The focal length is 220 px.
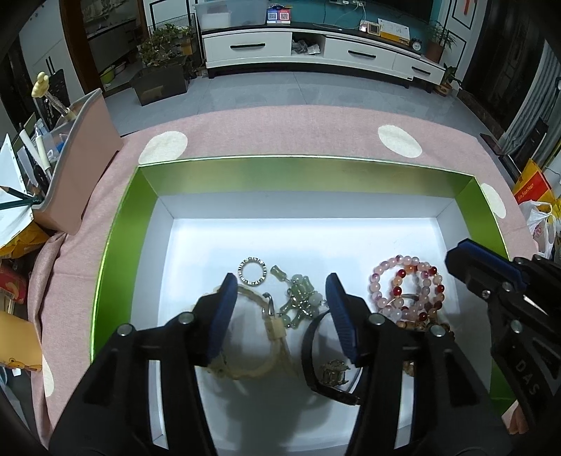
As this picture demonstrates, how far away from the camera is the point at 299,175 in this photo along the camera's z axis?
0.455ft

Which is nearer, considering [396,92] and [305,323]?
[305,323]

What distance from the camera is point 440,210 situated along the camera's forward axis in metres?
0.18

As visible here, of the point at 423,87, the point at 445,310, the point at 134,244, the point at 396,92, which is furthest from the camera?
the point at 423,87

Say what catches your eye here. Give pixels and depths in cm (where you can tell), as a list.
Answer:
- black bangle [309,354]
- green box [119,228]: 10.4 cm
- pink-clothed desk [281,133]: 25.0 cm

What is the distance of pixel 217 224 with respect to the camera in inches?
7.13

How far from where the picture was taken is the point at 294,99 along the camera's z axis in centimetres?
112.3

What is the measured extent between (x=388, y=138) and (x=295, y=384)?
0.31 m

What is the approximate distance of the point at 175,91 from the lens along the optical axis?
113.9cm

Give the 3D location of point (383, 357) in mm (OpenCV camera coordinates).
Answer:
(34, 45, 55)

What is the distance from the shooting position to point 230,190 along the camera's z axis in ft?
0.49

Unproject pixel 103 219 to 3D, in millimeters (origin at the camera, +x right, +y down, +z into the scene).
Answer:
(-200, -3, 183)

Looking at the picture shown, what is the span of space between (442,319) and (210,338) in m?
0.19

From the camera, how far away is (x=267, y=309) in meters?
0.13

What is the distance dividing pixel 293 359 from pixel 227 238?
109 millimetres

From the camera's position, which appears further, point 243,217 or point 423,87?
point 423,87

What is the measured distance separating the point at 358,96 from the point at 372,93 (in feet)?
0.56

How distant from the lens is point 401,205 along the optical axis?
0.558ft
